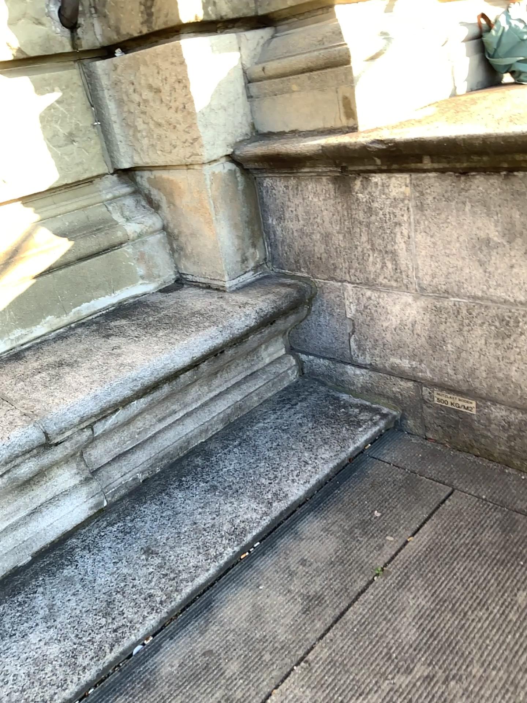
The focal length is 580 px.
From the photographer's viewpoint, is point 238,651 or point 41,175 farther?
point 41,175

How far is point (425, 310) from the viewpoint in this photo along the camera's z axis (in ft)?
7.47

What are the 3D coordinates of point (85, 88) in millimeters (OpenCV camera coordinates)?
(-774, -1118, 2539)

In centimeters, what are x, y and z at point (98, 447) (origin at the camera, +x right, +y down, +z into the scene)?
(-63, 40, 226)

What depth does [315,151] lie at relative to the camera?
2.29 meters

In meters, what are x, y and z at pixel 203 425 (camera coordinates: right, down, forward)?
(-0.26, 0.36, 2.56)

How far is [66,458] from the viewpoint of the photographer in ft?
6.65

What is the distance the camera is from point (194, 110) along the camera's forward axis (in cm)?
232

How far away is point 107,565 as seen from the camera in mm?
1990

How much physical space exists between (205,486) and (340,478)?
55 cm

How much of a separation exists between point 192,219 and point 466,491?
1.62 m

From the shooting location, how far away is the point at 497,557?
1.90 m

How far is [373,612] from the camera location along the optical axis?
5.85 ft

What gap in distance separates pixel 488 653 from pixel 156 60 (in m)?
2.41

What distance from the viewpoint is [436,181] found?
6.57 ft

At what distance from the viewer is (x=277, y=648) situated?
1.73 m

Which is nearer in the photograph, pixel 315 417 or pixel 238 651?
pixel 238 651

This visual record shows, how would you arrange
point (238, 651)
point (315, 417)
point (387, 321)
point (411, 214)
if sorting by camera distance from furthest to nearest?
point (315, 417), point (387, 321), point (411, 214), point (238, 651)

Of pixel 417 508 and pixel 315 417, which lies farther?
pixel 315 417

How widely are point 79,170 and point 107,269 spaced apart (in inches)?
17.5

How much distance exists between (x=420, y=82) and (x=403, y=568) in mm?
1865

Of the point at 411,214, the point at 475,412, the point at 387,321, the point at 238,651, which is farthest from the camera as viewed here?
the point at 387,321

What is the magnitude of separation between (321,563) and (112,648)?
72 cm
